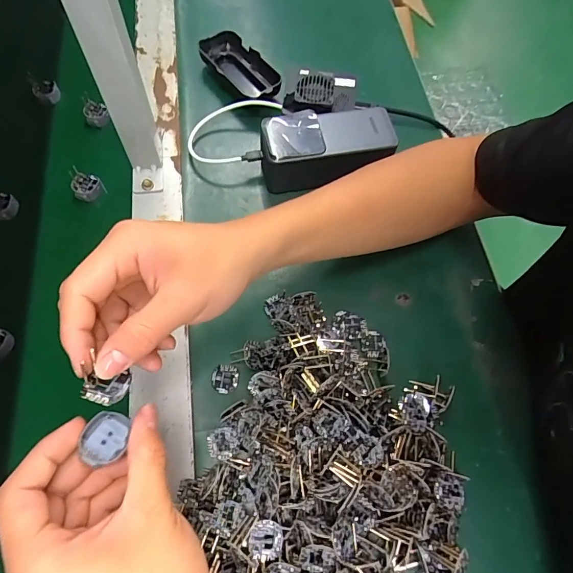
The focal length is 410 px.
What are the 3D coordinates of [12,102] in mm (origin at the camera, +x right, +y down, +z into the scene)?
(-408, -273, 603)

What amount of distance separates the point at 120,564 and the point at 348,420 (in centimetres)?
17.9

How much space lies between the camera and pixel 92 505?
22.7cm

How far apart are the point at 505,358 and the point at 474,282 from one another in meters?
0.077

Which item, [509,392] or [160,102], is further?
[160,102]

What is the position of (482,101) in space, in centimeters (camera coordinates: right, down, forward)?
(50.6, -47.7, 104.5)

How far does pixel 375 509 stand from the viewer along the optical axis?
0.294 m

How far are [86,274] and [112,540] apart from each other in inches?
5.00

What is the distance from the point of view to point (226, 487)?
0.991ft

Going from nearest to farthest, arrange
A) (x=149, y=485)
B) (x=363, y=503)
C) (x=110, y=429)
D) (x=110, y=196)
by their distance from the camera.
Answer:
(x=149, y=485) → (x=110, y=429) → (x=363, y=503) → (x=110, y=196)

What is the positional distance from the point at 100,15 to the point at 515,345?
0.408 metres

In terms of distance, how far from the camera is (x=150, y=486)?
20.6 centimetres

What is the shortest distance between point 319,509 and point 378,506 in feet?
0.139

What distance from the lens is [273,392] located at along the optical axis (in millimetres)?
313

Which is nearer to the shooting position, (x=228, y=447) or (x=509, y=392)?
(x=228, y=447)

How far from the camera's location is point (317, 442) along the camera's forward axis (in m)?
0.296

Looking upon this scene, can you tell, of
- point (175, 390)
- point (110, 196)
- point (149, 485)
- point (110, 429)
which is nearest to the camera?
point (149, 485)

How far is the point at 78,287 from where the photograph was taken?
20.8cm

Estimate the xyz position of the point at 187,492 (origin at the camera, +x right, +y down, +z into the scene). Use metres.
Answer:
(-0.072, 0.150, 0.296)

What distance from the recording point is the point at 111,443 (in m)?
0.224

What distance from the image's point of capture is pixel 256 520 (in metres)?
0.278

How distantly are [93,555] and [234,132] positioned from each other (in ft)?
1.319
